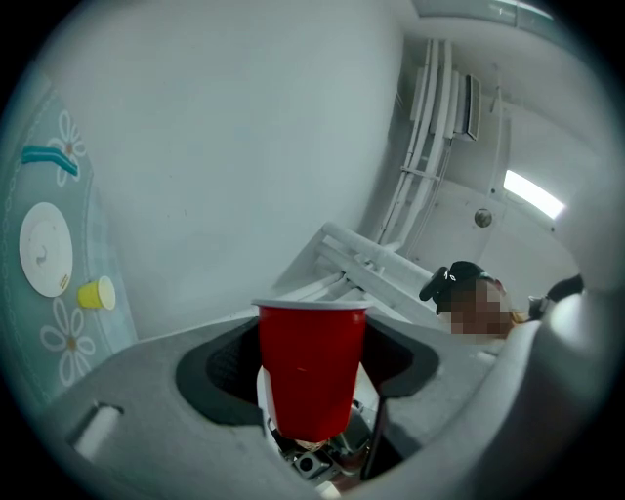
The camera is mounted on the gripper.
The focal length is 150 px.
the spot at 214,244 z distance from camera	702 millimetres.
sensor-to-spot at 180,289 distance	650 millimetres.
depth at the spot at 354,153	1068 millimetres.
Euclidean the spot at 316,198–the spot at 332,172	233 millimetres.
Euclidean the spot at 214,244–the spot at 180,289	345 millimetres.
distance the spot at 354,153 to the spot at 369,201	680 millimetres.
